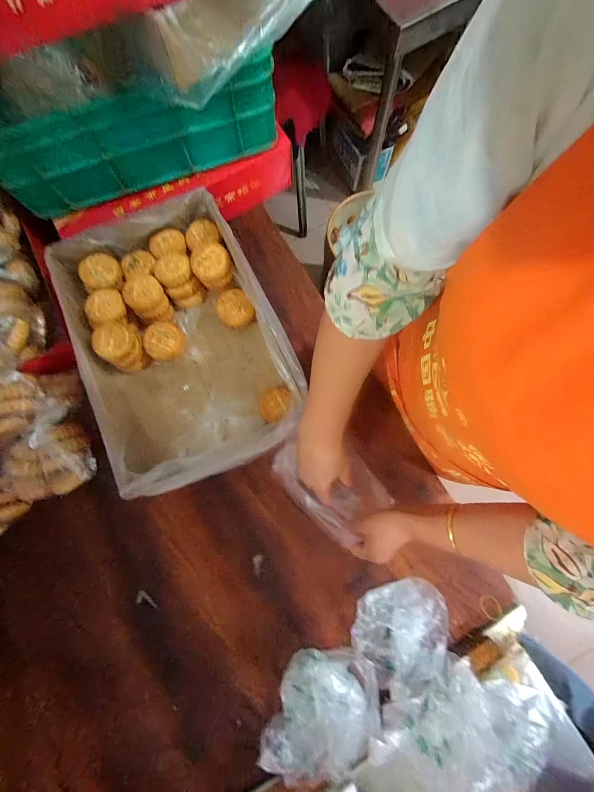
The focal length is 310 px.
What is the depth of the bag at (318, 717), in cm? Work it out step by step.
Edges: (315, 648), (315, 785)
Actual span ≈ 22.9 cm
Span in pixels = 785 − 648 = 137 px
Depth = focal length × actual span ÷ span in pixels = 310 × 22.9 ÷ 137 = 51.8 cm
